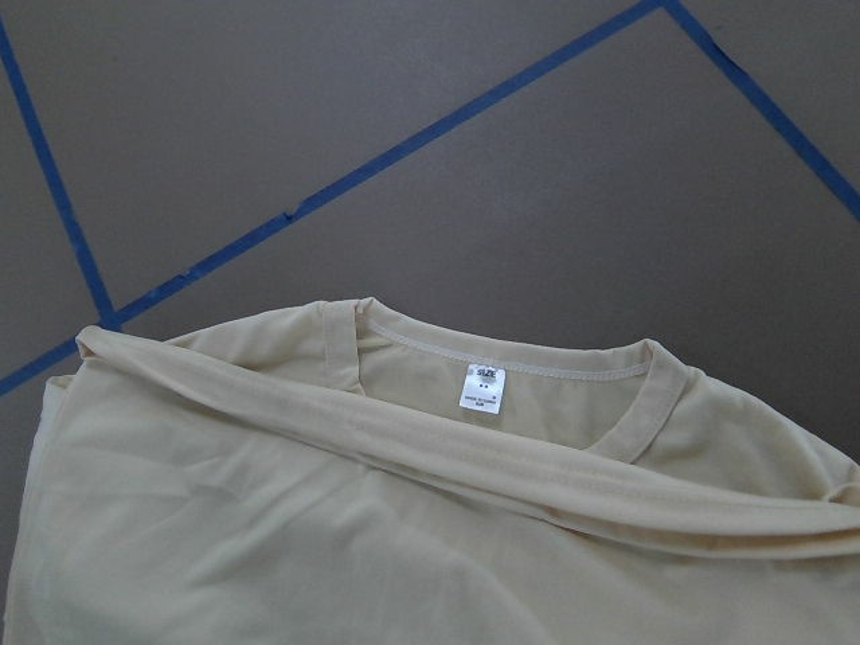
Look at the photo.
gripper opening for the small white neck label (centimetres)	2
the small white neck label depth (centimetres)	33
